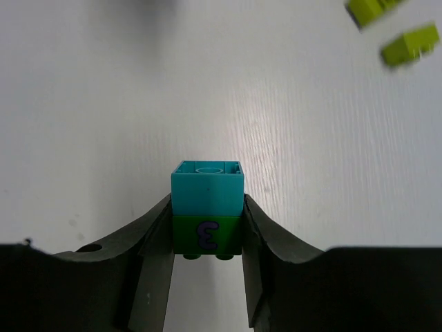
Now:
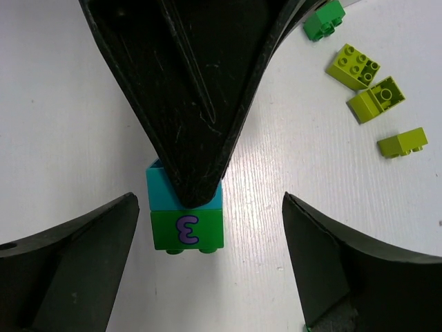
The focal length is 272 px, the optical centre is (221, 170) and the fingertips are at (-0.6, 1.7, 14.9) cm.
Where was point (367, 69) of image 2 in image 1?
out of view
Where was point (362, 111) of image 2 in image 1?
[362, 11]
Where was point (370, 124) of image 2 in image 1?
[372, 30]
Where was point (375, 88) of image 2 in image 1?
out of view
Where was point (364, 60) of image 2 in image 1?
out of view
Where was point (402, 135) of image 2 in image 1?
[408, 32]
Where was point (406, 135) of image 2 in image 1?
[413, 31]
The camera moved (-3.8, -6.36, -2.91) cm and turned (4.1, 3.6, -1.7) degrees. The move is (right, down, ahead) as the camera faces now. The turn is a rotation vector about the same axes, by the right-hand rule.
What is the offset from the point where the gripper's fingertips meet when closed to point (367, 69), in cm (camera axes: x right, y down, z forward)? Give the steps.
Same point in image 1: out of view, so can't triangulate
Estimated depth: about 30.2 cm
Right of the camera: about 16.5 cm
Down from the camera: about -11.3 cm
From the fingertips = (right, down, depth) - fingertips = (16.5, -11.3, 30.2) - (-0.6, 1.7, 14.9) = (17.1, -13.0, 15.3) cm
Between the fingers? no
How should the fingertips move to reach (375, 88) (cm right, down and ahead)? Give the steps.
Same point in image 1: out of view, so can't triangulate
Estimated depth: about 30.6 cm
Right of the camera: about 17.6 cm
Down from the camera: about -9.3 cm
From the fingertips = (right, down, depth) - fingertips = (17.6, -9.3, 30.6) - (-0.6, 1.7, 14.9) = (18.2, -11.0, 15.7) cm
Between the fingers? no
